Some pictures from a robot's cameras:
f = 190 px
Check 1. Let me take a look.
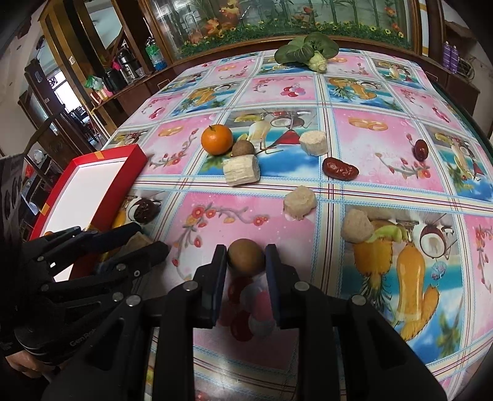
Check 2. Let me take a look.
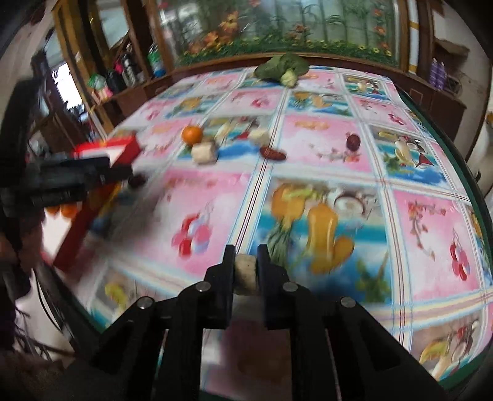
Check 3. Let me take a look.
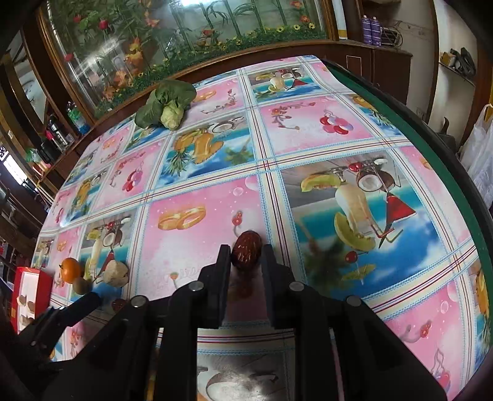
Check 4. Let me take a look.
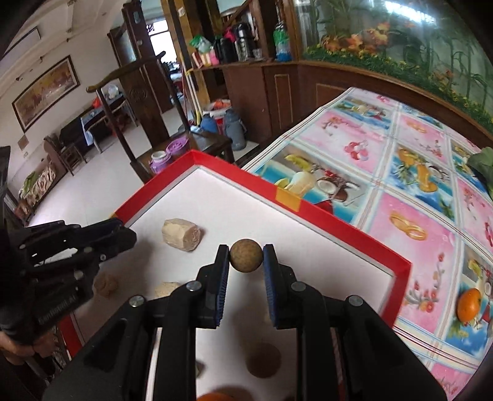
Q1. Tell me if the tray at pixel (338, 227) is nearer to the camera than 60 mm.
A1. No

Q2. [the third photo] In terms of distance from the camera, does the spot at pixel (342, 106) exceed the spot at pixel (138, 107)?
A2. No

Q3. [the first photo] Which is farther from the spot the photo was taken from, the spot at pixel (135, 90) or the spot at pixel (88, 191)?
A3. Looking at the spot at pixel (135, 90) and the spot at pixel (88, 191), the one further back is the spot at pixel (135, 90).

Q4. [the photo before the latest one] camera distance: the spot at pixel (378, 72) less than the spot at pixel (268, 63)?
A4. No

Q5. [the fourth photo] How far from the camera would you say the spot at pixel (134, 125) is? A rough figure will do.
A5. Looking through the camera, the spot at pixel (134, 125) is about 2949 mm away.

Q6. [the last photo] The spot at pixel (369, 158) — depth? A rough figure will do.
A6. Looking through the camera, the spot at pixel (369, 158) is about 221 mm away.

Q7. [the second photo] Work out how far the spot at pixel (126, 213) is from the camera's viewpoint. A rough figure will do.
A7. Relative to the camera, the spot at pixel (126, 213) sits at a depth of 207 mm.

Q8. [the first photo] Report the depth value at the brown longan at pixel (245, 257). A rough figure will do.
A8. The z-distance from the camera to the brown longan at pixel (245, 257) is 111 mm.

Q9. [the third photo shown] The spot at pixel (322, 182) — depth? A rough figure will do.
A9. From where the picture was taken, the spot at pixel (322, 182) is about 156 mm away.

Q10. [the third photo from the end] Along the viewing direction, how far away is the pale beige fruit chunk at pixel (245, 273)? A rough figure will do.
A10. The estimated depth of the pale beige fruit chunk at pixel (245, 273) from the camera is 102 mm.

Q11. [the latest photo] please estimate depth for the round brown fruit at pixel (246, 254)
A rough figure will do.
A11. The round brown fruit at pixel (246, 254) is at a depth of 110 mm.

